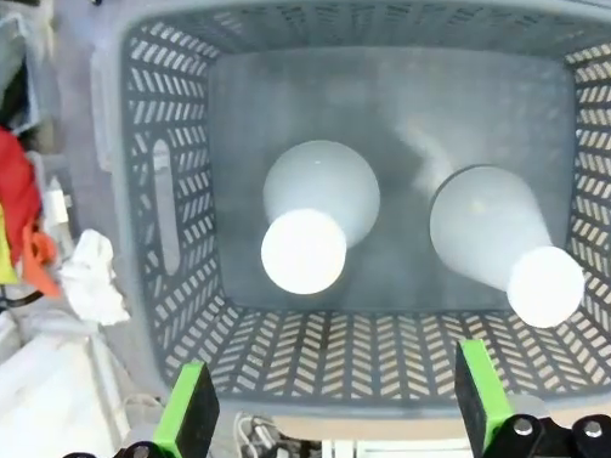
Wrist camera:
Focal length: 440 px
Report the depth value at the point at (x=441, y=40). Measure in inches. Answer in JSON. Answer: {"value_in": 11}
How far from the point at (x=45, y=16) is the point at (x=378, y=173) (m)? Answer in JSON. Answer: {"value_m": 1.39}
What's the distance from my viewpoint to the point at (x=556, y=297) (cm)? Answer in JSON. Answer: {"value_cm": 19}
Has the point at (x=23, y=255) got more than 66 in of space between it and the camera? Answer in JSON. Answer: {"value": false}
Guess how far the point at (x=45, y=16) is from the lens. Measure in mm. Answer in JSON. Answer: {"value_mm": 1147}
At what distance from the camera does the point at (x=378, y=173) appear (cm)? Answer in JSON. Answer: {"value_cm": 32}
